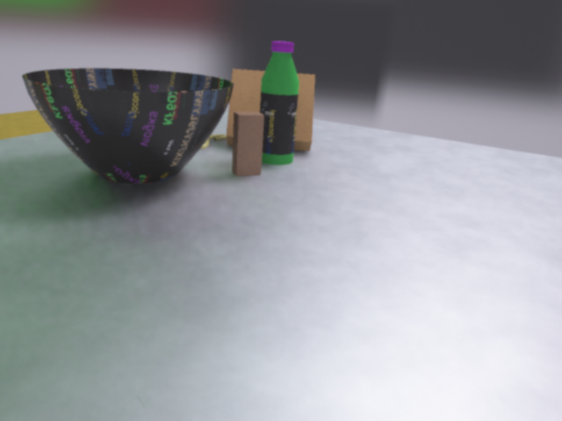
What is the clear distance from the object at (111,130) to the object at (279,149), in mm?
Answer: about 56mm
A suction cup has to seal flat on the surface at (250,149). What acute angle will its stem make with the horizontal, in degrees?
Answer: about 0°
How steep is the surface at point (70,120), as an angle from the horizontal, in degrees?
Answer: about 64°
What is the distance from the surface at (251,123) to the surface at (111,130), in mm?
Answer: about 180mm
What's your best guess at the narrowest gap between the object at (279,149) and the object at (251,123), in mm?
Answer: about 42mm
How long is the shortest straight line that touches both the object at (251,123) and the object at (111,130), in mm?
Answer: about 12mm
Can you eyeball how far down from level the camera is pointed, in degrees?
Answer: about 21°
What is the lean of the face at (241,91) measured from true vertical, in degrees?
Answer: about 37°
